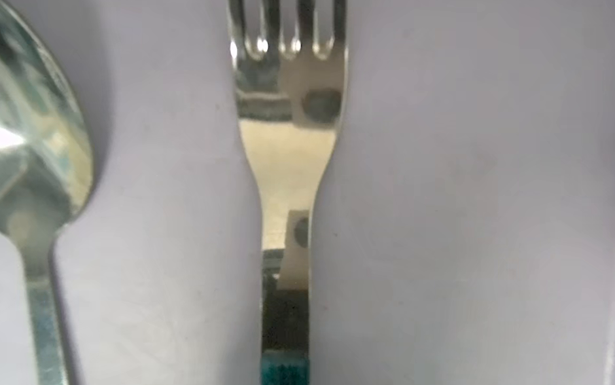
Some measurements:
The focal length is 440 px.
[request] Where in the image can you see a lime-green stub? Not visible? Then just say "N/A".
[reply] N/A
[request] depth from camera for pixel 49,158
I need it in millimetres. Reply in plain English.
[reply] It's about 99 millimeters away.
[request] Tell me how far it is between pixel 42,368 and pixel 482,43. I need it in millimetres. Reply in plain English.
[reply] Somewhere around 127 millimeters.
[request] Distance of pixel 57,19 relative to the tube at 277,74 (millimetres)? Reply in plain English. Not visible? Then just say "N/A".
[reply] N/A
